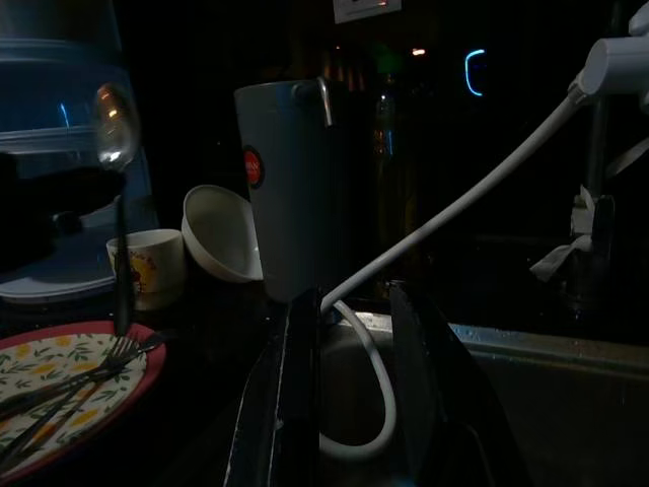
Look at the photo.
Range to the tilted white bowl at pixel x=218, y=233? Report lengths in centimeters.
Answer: 55.5 cm
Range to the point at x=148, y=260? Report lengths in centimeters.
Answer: 45.5 cm
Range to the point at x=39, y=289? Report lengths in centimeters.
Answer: 51.4 cm
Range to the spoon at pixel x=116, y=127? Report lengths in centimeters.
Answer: 31.3 cm
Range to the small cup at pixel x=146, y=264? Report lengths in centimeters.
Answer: 45.5 cm
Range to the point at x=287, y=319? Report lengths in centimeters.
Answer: 8.7 cm
